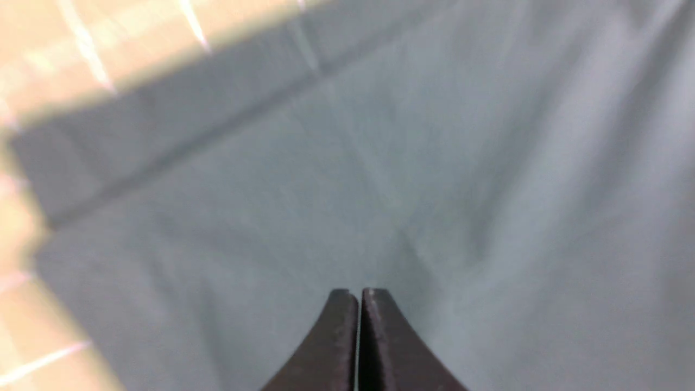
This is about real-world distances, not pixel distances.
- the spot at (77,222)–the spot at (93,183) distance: 0.7 in
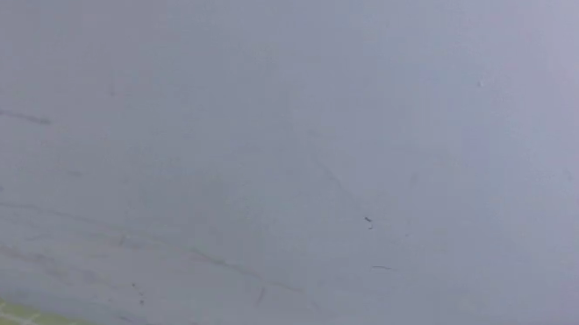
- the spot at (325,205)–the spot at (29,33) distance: 12.0 in
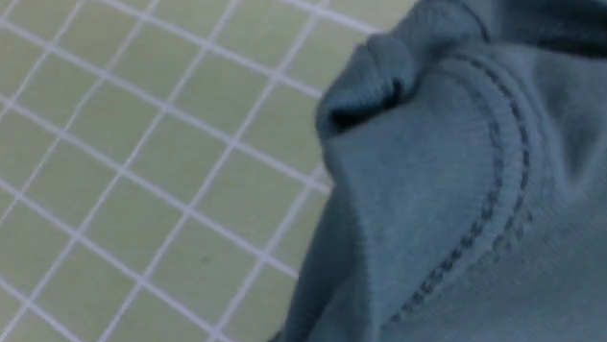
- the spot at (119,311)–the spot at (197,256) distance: 2.0 in
